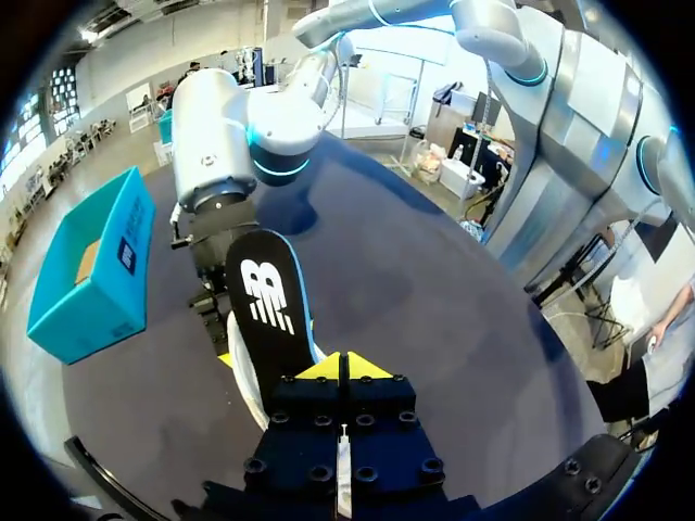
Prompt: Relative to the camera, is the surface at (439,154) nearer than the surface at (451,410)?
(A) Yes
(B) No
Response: (B) No

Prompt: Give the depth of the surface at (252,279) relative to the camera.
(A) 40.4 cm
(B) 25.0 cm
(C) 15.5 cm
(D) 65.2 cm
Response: (C) 15.5 cm

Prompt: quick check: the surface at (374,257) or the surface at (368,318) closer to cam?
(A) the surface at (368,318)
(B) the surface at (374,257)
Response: (A) the surface at (368,318)

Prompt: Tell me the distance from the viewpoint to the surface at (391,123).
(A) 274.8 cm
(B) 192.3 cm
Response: (A) 274.8 cm

